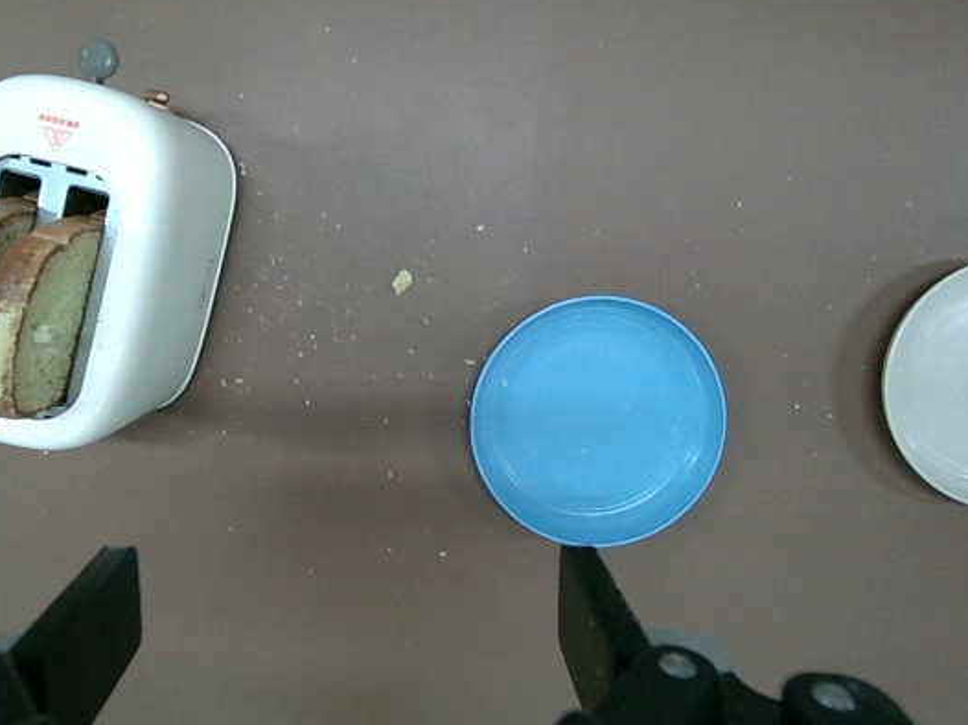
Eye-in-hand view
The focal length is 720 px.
(1) which way does the toaster move in the image to get to the blue plate at (600, 398), up or down?
Solution: down
(2) Hey, the gripper's getting a bit close to the blue plate at (600, 398) — which way should it scoot sideways to line up?
Solution: right
(3) Based on the image, should the gripper go right or left to steer clear of the toaster?
Solution: right
(4) Would going 58 centimetres forward leave the gripper's fingertips short of the toaster?
Solution: no
